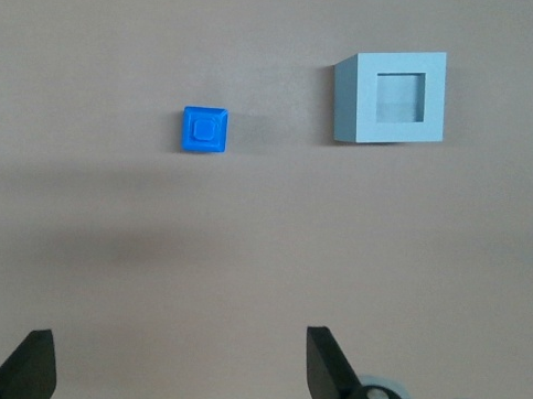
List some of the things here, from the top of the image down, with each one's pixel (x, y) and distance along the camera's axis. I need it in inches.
light blue box: [380, 97]; 17.4 in
small blue cube: [204, 129]; 17.0 in

